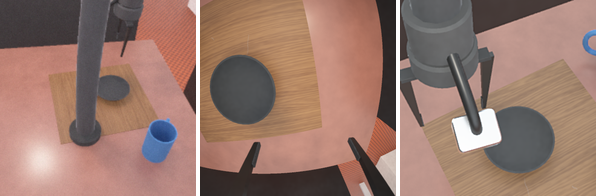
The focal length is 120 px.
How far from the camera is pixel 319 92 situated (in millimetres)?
209

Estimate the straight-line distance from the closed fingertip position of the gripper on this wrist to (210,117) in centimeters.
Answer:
21.8

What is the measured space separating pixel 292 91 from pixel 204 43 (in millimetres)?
194

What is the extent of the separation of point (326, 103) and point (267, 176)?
545mm

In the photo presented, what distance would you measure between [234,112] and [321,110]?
164 millimetres

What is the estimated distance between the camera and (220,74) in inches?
6.48

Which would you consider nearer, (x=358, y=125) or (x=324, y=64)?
(x=324, y=64)

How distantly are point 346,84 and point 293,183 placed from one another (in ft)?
1.734

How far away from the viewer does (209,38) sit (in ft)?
0.501

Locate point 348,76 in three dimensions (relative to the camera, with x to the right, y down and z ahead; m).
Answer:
(0.094, -0.039, 0.205)

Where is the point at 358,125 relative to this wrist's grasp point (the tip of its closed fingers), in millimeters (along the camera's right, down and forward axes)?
(136, 22, 143)

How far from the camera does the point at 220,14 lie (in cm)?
14.0

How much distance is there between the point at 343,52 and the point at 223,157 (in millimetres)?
377

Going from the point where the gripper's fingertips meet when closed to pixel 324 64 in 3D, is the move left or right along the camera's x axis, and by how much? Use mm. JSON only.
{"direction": "right", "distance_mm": 39}

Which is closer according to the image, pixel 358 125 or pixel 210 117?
pixel 210 117

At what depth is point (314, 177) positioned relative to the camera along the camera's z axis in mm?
499

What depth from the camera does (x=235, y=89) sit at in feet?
0.611

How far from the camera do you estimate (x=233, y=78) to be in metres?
0.180

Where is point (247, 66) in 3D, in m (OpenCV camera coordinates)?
(-0.080, -0.051, 0.173)

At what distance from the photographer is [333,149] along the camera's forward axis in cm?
26.2

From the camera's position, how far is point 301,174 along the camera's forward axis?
524mm

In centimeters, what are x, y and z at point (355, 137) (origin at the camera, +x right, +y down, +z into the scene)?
(14.3, 9.7, 25.7)

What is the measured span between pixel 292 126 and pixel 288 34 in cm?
16.8
